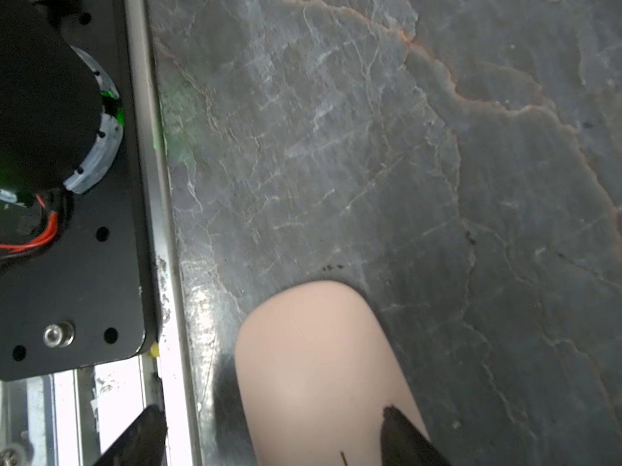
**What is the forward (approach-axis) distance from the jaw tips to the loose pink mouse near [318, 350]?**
0.8 in

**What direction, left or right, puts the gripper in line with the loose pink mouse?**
right

